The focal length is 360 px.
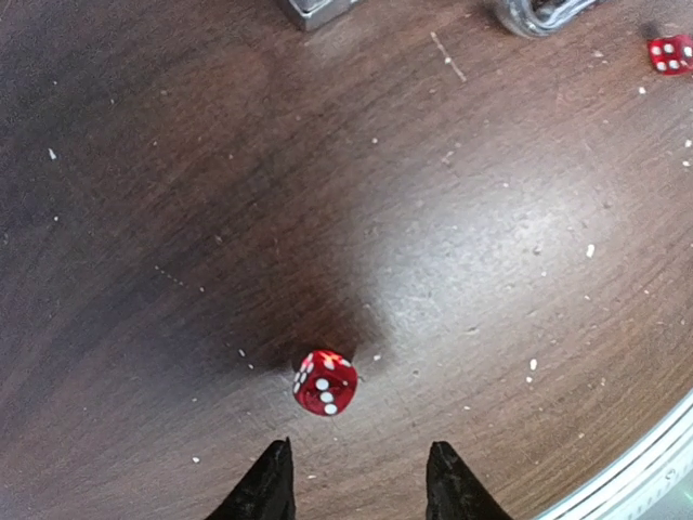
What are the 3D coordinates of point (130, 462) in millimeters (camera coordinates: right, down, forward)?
(-98, 83, 123)

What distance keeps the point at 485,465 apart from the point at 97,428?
6.81 inches

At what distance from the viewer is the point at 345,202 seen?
4.14 inches

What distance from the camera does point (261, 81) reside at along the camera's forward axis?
92mm

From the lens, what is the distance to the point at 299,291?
111 mm

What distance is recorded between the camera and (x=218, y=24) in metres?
0.085

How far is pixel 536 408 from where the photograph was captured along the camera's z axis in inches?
5.51

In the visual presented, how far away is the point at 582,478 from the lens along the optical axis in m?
0.166

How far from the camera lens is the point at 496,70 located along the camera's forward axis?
0.322 feet

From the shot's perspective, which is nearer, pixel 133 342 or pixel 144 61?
pixel 144 61

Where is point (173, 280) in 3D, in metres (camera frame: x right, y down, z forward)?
(-0.057, 0.003, 0.105)

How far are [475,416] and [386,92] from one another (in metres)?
0.124

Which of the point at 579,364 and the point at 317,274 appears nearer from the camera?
the point at 317,274

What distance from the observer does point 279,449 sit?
0.085 m

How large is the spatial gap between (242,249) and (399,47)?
77 mm

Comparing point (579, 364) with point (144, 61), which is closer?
point (144, 61)

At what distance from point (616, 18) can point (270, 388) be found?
19.5 centimetres

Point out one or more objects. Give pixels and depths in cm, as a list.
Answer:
- white-pipped red die [325, 382]: 10.5 cm
